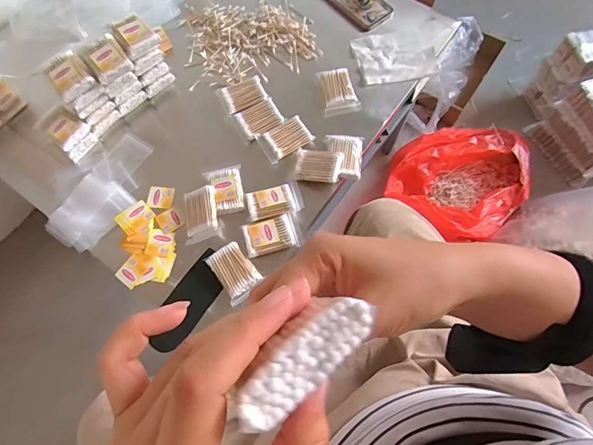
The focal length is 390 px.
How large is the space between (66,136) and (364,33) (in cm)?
57.8

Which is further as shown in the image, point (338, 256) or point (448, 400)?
point (448, 400)

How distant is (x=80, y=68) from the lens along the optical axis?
1.942 ft

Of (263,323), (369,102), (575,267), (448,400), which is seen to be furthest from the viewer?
(369,102)

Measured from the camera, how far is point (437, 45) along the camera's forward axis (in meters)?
0.773

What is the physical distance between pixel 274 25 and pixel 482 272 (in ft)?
2.266

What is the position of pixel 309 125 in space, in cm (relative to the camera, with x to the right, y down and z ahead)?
(2.2, -17.3, 68.9)

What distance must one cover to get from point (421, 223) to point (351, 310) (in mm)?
522

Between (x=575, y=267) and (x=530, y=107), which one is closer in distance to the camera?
(x=575, y=267)

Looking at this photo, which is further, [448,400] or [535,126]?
[535,126]

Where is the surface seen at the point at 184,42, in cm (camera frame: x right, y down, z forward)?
(-22.3, -35.4, 75.3)

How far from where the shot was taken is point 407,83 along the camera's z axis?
29.10 inches

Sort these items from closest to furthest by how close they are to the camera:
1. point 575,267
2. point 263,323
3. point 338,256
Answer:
point 263,323 < point 338,256 < point 575,267

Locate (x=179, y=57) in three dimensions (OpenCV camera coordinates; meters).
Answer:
(-0.229, -0.322, 0.745)

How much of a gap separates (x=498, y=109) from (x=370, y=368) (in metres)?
1.060

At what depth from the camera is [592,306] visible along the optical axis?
235 millimetres

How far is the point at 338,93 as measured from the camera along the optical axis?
706 millimetres

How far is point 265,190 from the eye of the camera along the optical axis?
0.635 metres

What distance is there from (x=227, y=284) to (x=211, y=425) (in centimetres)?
46.1

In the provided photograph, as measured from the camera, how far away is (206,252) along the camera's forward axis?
23.98 inches

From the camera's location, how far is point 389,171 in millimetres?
1104

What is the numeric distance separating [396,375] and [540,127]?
1.036m

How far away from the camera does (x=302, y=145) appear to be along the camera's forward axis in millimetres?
665
